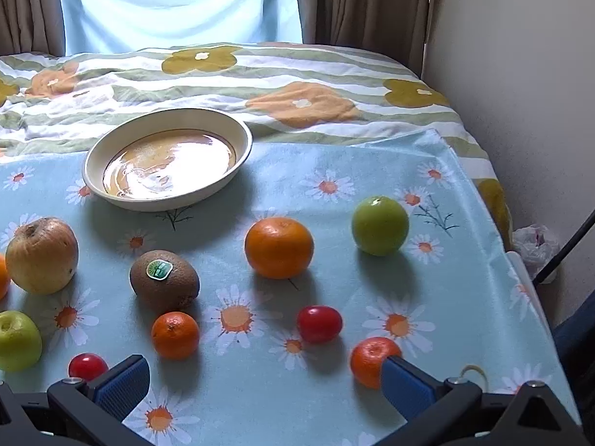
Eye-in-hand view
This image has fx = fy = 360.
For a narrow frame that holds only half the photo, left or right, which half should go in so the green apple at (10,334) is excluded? Right
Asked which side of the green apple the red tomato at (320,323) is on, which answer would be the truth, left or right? Right
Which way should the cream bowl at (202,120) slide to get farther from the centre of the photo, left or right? Left
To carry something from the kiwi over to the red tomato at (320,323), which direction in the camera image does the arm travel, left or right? Right
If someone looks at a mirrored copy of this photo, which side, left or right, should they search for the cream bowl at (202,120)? Right
